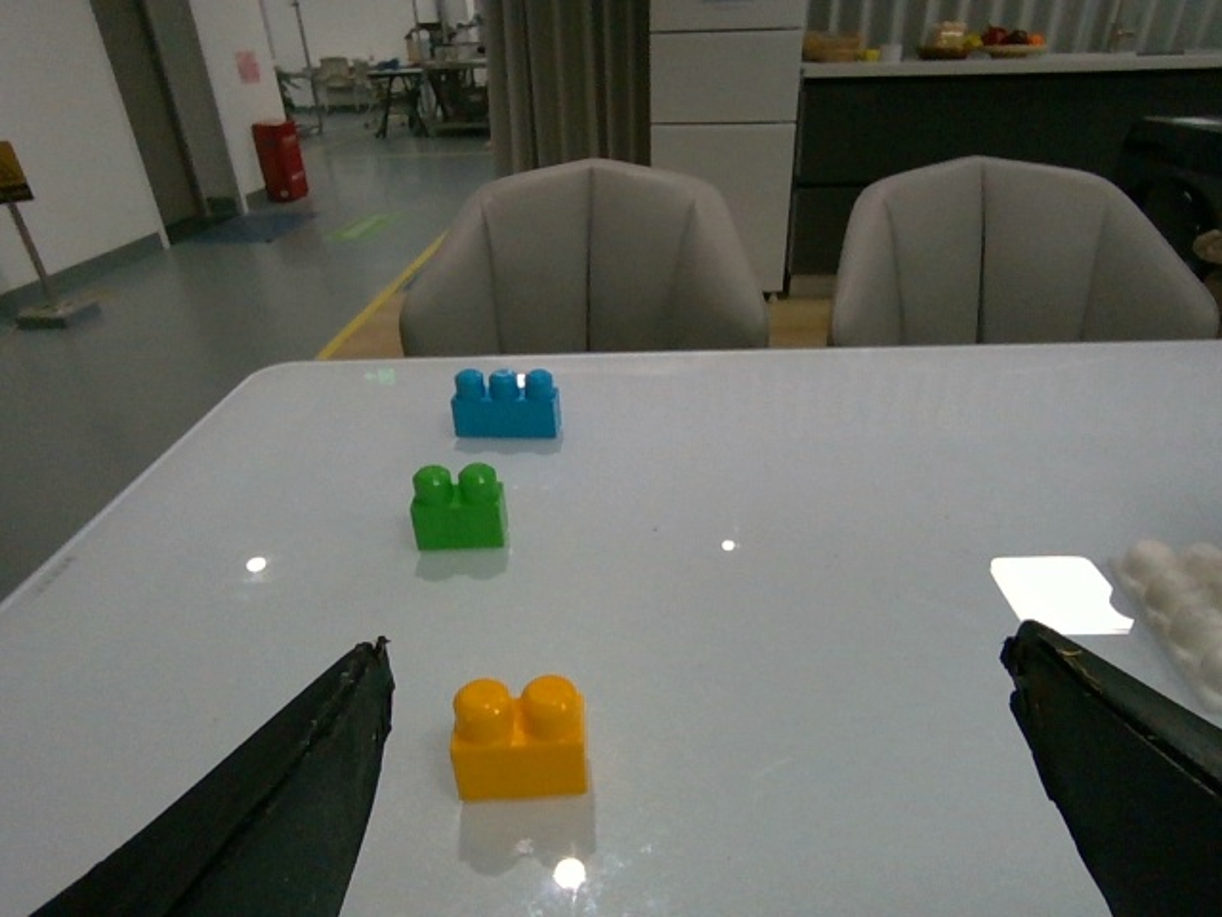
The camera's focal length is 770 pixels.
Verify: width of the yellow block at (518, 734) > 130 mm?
no
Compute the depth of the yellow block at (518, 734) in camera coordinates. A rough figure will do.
357 mm
